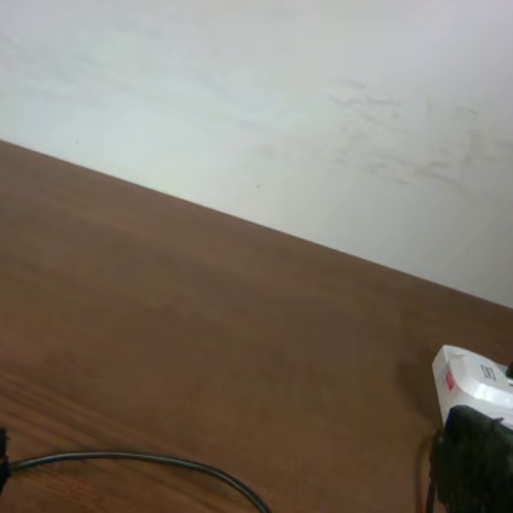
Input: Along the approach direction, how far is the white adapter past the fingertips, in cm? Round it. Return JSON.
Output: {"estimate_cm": 20}
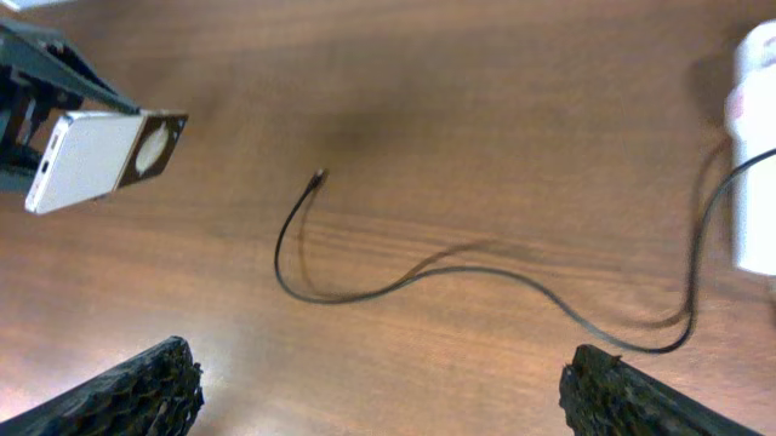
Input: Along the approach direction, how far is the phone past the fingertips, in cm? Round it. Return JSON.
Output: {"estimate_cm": 21}
